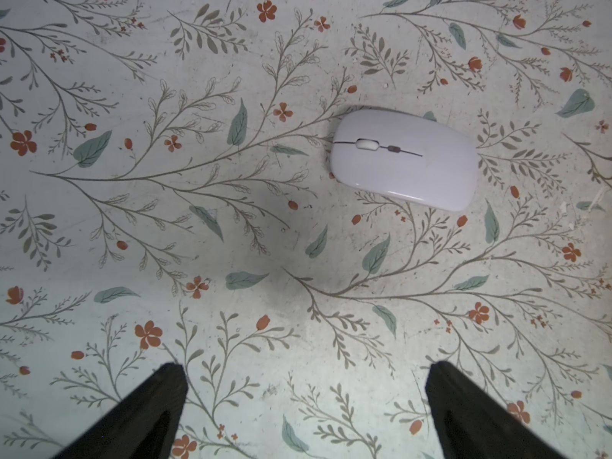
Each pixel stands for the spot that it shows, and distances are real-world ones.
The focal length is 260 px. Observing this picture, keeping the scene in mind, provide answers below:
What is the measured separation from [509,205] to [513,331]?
90mm

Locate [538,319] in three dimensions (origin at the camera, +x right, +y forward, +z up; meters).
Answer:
(0.178, 0.199, -0.065)

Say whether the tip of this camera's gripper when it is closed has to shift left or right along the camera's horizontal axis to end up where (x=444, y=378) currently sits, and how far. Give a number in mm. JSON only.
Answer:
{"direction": "right", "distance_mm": 46}

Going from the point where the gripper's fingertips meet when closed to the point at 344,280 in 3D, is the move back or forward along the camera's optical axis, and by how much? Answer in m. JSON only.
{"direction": "forward", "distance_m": 0.098}

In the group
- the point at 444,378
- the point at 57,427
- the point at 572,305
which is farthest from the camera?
the point at 572,305

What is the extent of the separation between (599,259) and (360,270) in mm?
191

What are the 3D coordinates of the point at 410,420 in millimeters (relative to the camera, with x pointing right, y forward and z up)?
(76, 189, -130)

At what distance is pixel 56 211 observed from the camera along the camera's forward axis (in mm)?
187

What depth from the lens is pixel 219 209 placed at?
0.193 metres

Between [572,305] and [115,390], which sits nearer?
[115,390]

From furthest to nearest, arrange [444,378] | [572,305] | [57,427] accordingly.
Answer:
[572,305]
[57,427]
[444,378]

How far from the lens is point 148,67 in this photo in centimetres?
19.7

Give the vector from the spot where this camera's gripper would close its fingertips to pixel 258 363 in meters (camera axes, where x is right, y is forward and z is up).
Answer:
(-0.034, 0.091, -0.040)

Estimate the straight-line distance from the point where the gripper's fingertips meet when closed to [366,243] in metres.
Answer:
0.118

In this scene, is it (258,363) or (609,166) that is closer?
(258,363)

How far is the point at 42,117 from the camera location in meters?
0.191

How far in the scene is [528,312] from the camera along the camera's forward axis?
0.199 metres

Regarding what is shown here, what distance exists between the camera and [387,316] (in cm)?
19.3

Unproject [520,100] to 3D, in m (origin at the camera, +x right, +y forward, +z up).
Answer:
(0.174, 0.210, 0.098)

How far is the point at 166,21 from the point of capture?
0.200 meters

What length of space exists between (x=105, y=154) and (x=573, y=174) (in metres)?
0.366

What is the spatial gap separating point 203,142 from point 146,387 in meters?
0.161

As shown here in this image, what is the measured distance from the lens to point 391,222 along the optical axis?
19.9 cm

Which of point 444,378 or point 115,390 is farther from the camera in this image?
point 115,390

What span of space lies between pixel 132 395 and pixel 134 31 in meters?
0.241

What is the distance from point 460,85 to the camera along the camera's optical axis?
8.22 inches

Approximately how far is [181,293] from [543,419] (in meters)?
0.282
